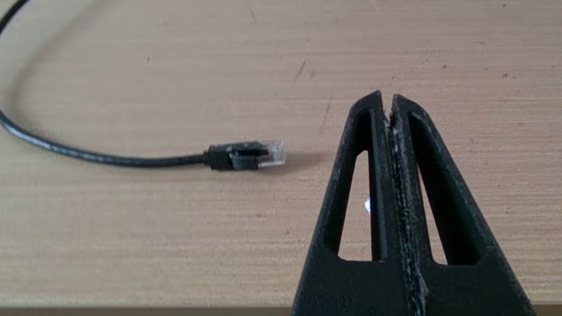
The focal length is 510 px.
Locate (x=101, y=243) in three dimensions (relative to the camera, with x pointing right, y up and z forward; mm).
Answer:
(-81, -39, 244)

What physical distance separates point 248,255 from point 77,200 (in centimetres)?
9.5

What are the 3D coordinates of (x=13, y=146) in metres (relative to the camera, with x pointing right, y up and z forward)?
(-0.147, 0.007, 0.299)

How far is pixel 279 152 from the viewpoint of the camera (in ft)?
0.882

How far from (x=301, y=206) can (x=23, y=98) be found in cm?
19.6

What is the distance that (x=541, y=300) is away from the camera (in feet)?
0.645

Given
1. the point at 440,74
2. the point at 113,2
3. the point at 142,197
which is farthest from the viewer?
the point at 113,2

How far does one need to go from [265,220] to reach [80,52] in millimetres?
205

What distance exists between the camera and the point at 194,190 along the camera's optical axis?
0.263 m

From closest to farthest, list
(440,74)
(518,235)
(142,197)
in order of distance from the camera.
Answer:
(518,235)
(142,197)
(440,74)

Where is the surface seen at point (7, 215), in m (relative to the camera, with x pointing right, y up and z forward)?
(-0.130, -0.027, 0.261)

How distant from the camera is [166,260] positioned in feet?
0.771

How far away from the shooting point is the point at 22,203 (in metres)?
0.266

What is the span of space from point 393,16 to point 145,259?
24.6 centimetres

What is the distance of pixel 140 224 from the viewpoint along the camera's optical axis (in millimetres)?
251

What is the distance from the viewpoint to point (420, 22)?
36.0 centimetres

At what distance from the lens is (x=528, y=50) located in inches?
12.69

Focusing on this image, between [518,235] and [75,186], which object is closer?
[518,235]

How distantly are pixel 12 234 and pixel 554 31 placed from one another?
0.351 m

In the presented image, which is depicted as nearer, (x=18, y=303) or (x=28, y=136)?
(x=18, y=303)

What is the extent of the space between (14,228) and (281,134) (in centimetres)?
13.6

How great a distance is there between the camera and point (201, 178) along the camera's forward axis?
269 mm
